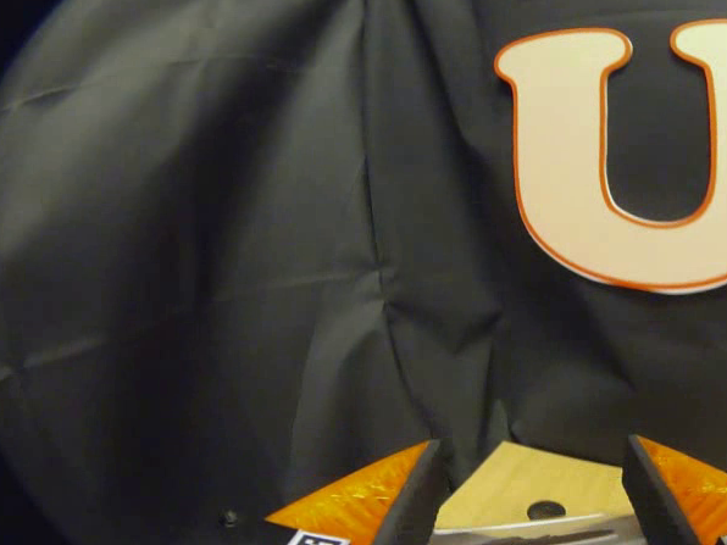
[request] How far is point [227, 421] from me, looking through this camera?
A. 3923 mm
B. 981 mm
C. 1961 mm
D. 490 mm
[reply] D
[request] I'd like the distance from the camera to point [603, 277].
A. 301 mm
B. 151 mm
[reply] A
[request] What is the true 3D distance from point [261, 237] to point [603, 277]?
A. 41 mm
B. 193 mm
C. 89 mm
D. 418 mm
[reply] D
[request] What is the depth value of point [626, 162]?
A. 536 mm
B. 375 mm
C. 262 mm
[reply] C
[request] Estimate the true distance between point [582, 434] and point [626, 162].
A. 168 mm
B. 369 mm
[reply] B
